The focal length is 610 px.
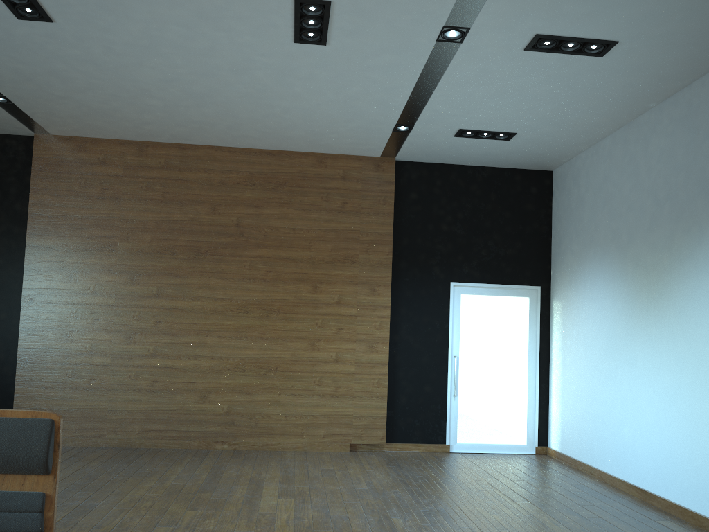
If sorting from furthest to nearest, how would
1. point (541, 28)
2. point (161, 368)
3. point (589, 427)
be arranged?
point (161, 368), point (589, 427), point (541, 28)

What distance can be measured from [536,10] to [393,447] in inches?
206

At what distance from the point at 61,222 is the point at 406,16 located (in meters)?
5.05

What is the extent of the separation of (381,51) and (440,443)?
15.9ft

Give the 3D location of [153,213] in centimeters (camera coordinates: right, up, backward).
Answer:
(-246, 99, -750)

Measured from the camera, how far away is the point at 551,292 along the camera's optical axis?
8.02 meters

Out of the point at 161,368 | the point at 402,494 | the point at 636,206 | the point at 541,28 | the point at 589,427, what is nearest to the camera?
the point at 541,28

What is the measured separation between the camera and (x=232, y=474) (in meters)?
6.12

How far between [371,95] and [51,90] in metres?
3.15

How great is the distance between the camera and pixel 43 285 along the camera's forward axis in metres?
7.32

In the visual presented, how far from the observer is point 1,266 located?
7.38 metres

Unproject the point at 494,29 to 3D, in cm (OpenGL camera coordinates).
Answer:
(103, 195, -452)

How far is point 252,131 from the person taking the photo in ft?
23.1

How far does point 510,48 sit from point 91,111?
4414 mm

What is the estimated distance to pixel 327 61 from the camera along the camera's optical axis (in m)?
5.16

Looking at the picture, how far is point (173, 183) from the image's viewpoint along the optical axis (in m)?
7.55

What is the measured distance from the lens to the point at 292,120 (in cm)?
661

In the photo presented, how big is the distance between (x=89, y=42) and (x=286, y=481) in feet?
13.9

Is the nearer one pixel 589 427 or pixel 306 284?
pixel 589 427

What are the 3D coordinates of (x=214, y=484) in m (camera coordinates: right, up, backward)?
(-1.29, -1.76, -5.68)

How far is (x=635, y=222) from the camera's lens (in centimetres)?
609

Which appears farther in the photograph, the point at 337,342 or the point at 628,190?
the point at 337,342

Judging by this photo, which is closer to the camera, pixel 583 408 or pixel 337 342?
pixel 583 408
